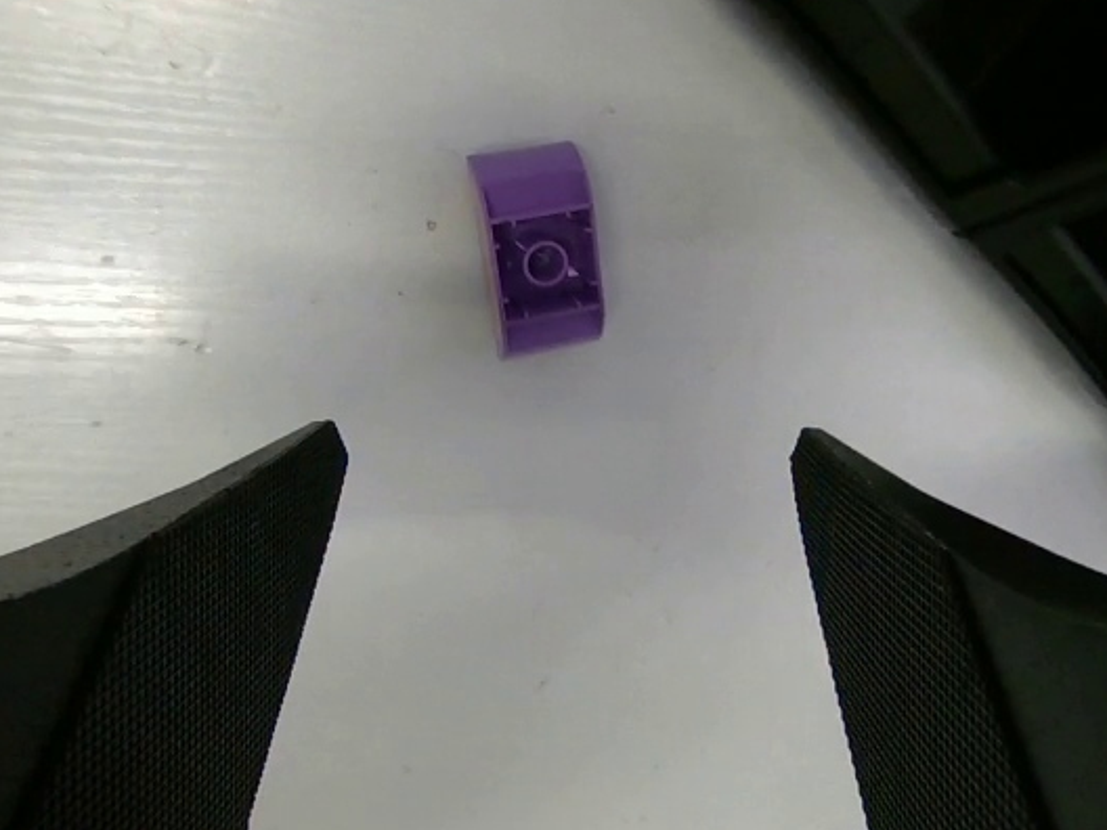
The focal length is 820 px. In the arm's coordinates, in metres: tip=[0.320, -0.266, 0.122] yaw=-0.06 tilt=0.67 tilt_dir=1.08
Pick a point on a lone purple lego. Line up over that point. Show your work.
Lone purple lego: at (539, 246)
Where the gripper would land: (462, 299)
Gap right in the picture ~ 0.019 m
Gap up in the picture ~ 0.020 m
Picture right, in the arm's axes = (cos(yaw), sin(yaw)) = (cos(-0.06), sin(-0.06)) = (0.998, -0.060)
Picture up, in the arm's axes = (-sin(yaw), cos(yaw)) = (0.060, 0.998)
Move = gap right * picture right + gap up * picture up = 0.019 * (0.998, -0.060) + 0.020 * (0.060, 0.998) = (0.020, 0.019) m
Goal = tip + move = (0.320, -0.266) + (0.020, 0.019) = (0.340, -0.247) m
Distance to move = sqrt(0.020**2 + 0.019**2) = 0.028 m
Lined up already (within 0.02 m)? 0.028 >= 0.02, so no
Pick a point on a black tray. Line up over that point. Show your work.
Black tray: at (873, 24)
Where the gripper would land: (462, 299)
Gap right in the picture ~ 0.107 m
Gap up in the picture ~ 0.082 m
Picture right, in the arm's axes = (cos(yaw), sin(yaw)) = (cos(-0.06), sin(-0.06)) = (0.998, -0.060)
Picture up, in the arm's axes = (-sin(yaw), cos(yaw)) = (0.060, 0.998)
Move = gap right * picture right + gap up * picture up = 0.107 * (0.998, -0.060) + 0.082 * (0.060, 0.998) = (0.112, 0.075) m
Goal = tip + move = (0.320, -0.266) + (0.112, 0.075) = (0.432, -0.191) m
Distance to move = sqrt(0.112**2 + 0.075**2) = 0.135 m
Lined up already (within 0.02 m)? 0.135 >= 0.02, so no
